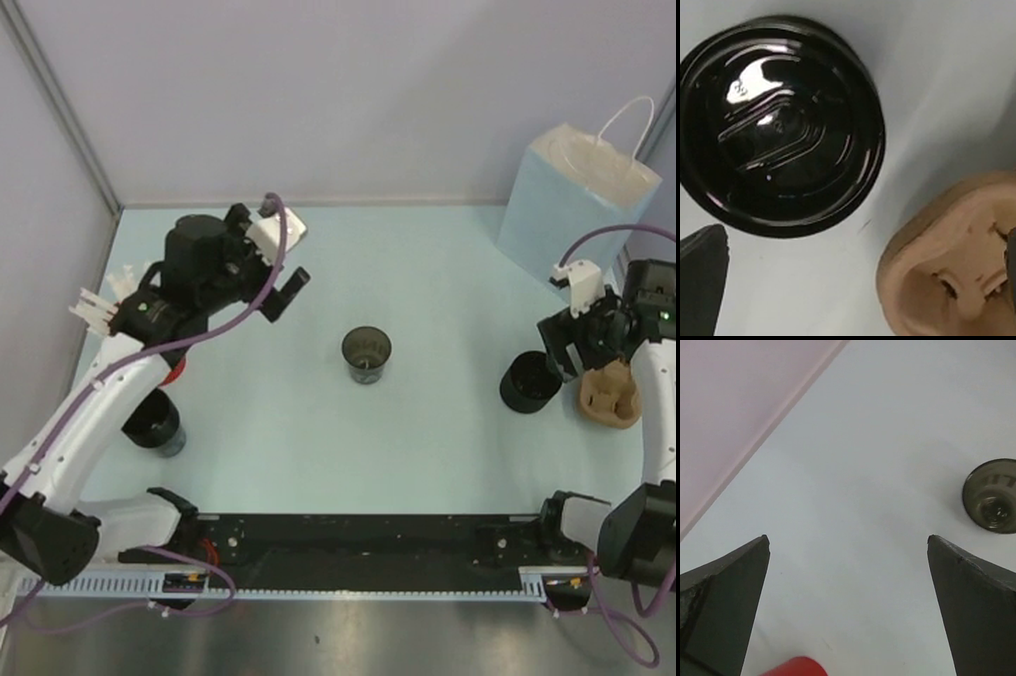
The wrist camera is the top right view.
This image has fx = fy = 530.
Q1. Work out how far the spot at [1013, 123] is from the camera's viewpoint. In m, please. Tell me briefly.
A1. That's 0.303 m.

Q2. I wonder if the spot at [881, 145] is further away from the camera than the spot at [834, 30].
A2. no

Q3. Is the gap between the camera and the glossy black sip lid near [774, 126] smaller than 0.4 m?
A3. yes

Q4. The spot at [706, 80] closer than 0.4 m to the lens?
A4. yes

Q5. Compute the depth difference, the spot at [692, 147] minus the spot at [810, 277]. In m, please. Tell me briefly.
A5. Looks like -0.105 m.

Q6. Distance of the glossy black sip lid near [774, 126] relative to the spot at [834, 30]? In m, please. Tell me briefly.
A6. Estimated: 0.088 m.

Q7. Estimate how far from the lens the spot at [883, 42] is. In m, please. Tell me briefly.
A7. Somewhere near 0.290 m.

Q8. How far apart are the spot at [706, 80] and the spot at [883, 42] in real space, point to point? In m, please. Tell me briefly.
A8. Around 0.115 m, point to point.

